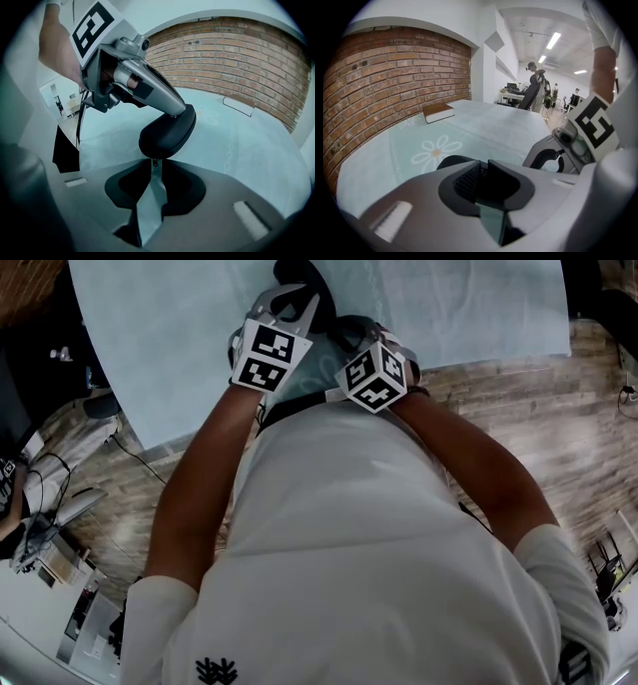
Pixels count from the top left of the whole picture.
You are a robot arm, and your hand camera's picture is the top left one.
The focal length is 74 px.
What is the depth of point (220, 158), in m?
0.104
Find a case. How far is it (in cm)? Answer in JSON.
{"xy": [167, 131], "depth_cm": 9.8}
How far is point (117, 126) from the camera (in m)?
0.205
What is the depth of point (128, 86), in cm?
9.8
